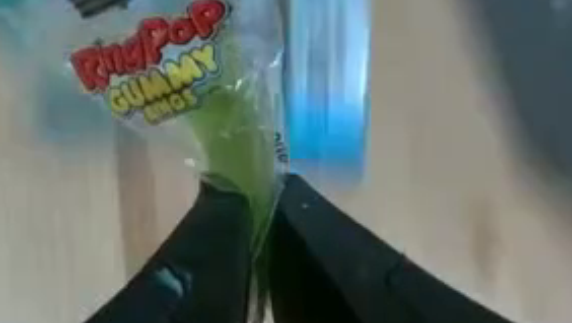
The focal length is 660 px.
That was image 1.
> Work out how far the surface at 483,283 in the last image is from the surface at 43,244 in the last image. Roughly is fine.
About 15 centimetres.
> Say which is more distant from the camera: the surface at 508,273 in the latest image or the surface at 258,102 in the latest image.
It would be the surface at 508,273 in the latest image.
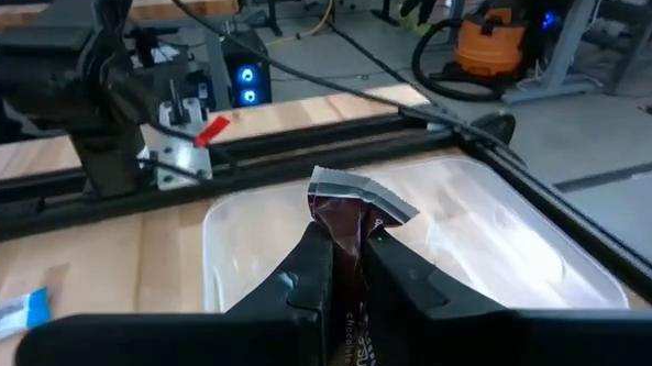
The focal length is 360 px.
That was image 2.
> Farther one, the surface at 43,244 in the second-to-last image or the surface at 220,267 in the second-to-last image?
Farther: the surface at 43,244 in the second-to-last image
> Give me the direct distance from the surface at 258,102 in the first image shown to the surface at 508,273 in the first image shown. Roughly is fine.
Around 17 centimetres.
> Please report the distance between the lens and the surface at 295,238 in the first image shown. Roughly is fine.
Roughly 9 centimetres.
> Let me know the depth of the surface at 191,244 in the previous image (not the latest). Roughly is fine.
Maybe 8 centimetres.
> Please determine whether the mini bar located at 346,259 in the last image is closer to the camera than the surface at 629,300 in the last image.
yes
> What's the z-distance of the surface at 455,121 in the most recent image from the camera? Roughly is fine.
42 centimetres, roughly.
